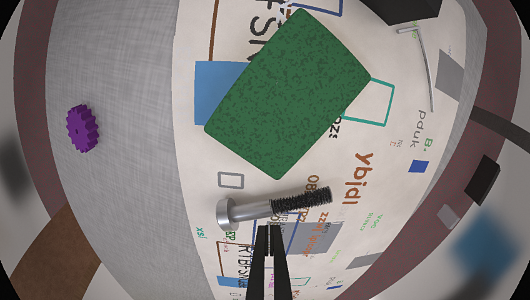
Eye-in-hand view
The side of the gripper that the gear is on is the left.
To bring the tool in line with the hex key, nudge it right.
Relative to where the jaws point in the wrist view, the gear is 8 cm up.
